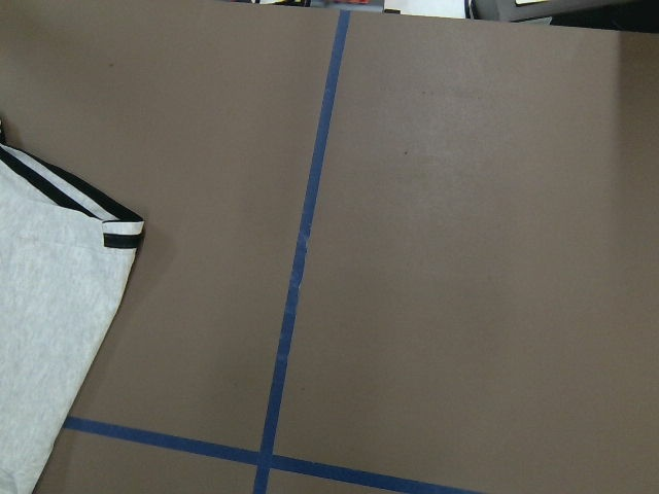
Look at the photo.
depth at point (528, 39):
43 cm.
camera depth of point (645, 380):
36 cm.
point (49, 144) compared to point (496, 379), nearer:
Point (496, 379).
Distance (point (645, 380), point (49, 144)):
55 cm.
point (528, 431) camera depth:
36 cm.
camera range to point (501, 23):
43 cm.
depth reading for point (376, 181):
41 cm.
